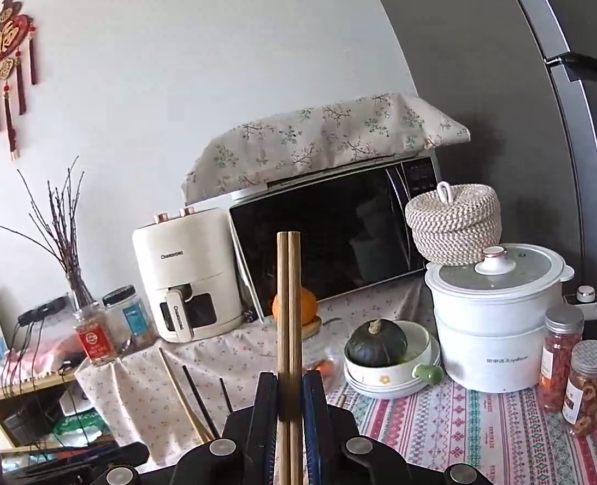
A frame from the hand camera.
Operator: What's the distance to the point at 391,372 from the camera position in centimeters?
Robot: Approximately 46.2 centimetres.
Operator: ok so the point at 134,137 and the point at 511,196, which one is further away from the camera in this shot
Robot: That would be the point at 134,137.
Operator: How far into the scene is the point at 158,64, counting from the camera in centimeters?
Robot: It's 88.2 centimetres away.
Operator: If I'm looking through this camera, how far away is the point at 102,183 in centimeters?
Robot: I'd estimate 90.1 centimetres.
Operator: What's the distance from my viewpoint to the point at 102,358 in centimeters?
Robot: About 70.1 centimetres from the camera.
